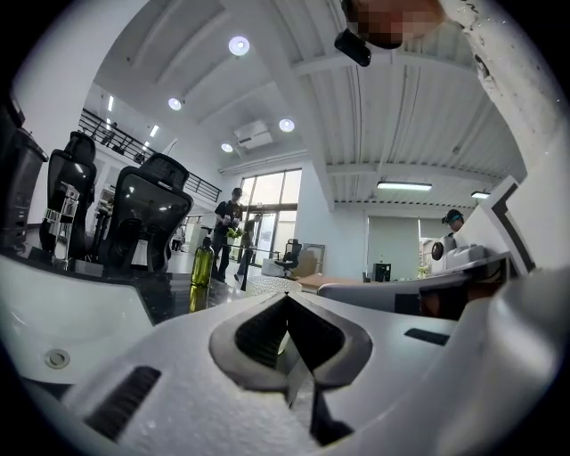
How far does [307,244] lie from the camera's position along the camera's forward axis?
13.594 ft

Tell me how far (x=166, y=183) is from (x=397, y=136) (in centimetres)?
296.4

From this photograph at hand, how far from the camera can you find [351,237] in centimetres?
382.7

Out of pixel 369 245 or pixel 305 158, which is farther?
pixel 305 158

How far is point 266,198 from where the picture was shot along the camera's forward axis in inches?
212.04

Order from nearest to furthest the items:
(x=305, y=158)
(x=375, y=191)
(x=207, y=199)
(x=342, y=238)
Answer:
1. (x=375, y=191)
2. (x=342, y=238)
3. (x=305, y=158)
4. (x=207, y=199)

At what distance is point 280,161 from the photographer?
5.111 meters

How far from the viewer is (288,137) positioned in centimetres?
447.0

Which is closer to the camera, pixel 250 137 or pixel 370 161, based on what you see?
pixel 370 161

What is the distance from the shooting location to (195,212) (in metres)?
5.715

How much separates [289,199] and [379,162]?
10.968 ft

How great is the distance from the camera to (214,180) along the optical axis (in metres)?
5.683

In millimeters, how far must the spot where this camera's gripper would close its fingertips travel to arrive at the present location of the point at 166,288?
373

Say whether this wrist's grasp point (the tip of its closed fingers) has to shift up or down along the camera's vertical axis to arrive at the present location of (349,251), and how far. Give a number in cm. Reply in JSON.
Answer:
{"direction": "down", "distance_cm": 68.5}

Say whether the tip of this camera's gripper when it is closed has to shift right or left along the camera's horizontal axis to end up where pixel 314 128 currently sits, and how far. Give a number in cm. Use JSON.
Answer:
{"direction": "right", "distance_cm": 45.5}

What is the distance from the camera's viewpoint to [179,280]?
35.3 centimetres

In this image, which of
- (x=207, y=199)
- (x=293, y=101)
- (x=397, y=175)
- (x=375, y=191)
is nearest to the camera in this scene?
(x=293, y=101)

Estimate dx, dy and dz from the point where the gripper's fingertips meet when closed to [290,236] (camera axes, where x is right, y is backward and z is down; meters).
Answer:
(0.172, -4.474, 0.278)

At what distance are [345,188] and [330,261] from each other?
7.083 ft

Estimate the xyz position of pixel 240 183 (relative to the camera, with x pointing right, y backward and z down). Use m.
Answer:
(-2.062, -5.768, -1.951)

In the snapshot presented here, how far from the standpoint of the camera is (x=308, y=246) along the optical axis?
4137 millimetres

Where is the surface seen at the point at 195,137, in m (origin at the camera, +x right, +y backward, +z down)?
(-3.697, -4.311, -3.676)

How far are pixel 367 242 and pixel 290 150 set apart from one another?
13.629 ft

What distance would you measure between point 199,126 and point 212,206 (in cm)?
351.8

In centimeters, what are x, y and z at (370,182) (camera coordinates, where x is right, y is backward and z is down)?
(210.7, -290.5, -110.6)

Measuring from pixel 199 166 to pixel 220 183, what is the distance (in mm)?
1273

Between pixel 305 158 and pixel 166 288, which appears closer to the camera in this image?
pixel 166 288
